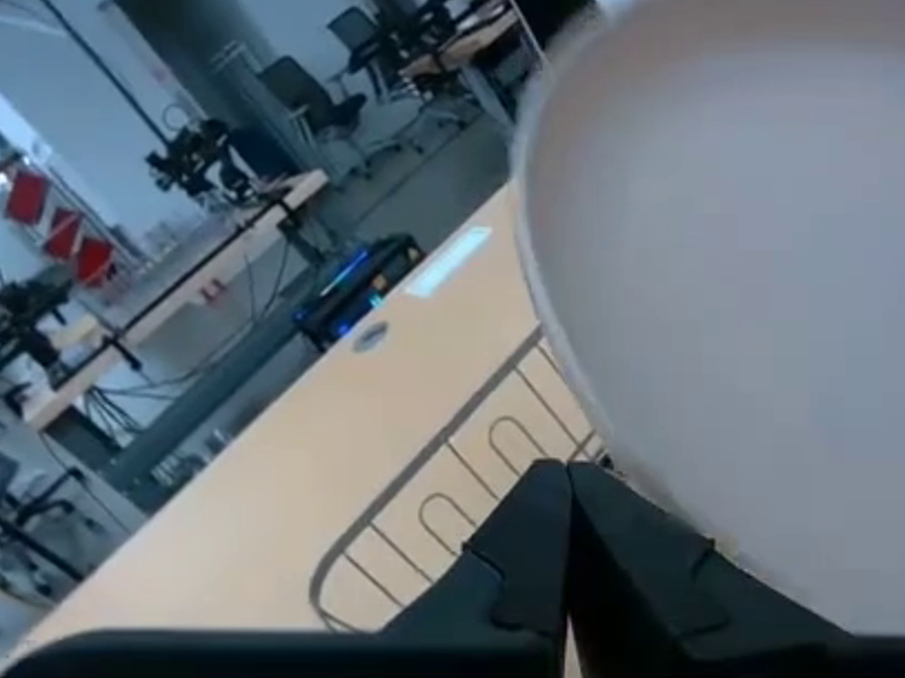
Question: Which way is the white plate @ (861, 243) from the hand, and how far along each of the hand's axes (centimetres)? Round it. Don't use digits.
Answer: Right by eight centimetres, then up by three centimetres, then forward by eight centimetres

